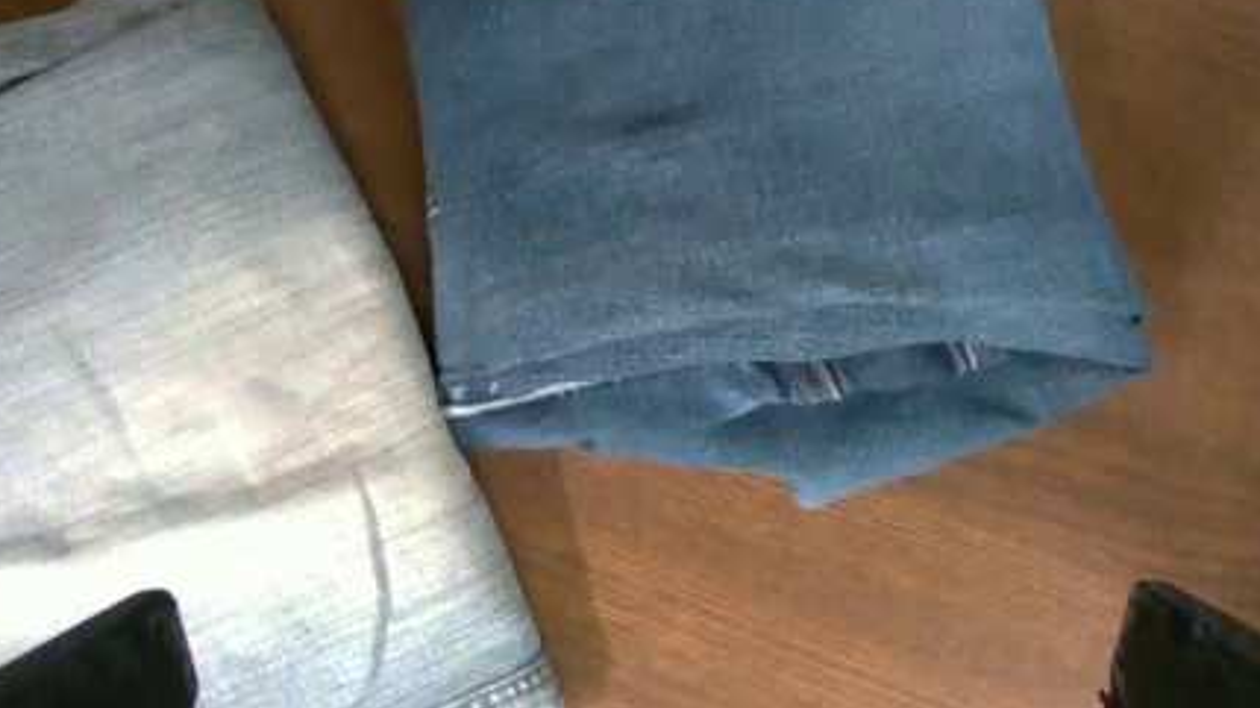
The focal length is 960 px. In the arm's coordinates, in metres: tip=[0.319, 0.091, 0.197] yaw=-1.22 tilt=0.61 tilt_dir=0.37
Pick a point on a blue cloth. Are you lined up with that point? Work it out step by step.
Blue cloth: pixel (785, 274)
Going straight down, the gripper lands at: (661, 509)
Error right in the picture ≈ 0.032 m
Error up in the picture ≈ 0.064 m
Picture right, in the arm's axes = (cos(yaw), sin(yaw)) = (cos(-1.22), sin(-1.22)) = (0.344, -0.939)
Picture up, in the arm's axes = (-sin(yaw), cos(yaw)) = (0.939, 0.344)
Move = error right × picture right + error up × picture up = 0.032 × (0.344, -0.939) + 0.064 × (0.939, 0.344) = (0.071, -0.008) m
Target = tip + move = (0.319, 0.091) + (0.071, -0.008) = (0.390, 0.083) m
Distance to move = √(0.071² + (-0.008)²) = 0.071 m
Lined up (within 0.02 m)? 0.071 ≥ 0.02, so no
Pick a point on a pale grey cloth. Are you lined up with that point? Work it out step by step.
Pale grey cloth: pixel (133, 398)
Going straight down, the gripper lands at: (661, 509)
Error right in the picture ≈ -0.147 m
Error up in the picture ≈ 0.030 m
Picture right, in the arm's axes = (cos(yaw), sin(yaw)) = (cos(-1.22), sin(-1.22)) = (0.344, -0.939)
Picture up, in the arm's axes = (-sin(yaw), cos(yaw)) = (0.939, 0.344)
Move = error right × picture right + error up × picture up = -0.147 × (0.344, -0.939) + 0.030 × (0.939, 0.344) = (-0.022, 0.148) m
Target = tip + move = (0.319, 0.091) + (-0.022, 0.148) = (0.297, 0.239) m
Distance to move = √((-0.022)² + 0.148²) = 0.150 m
Lined up (within 0.02 m)? 0.150 ≥ 0.02, so no
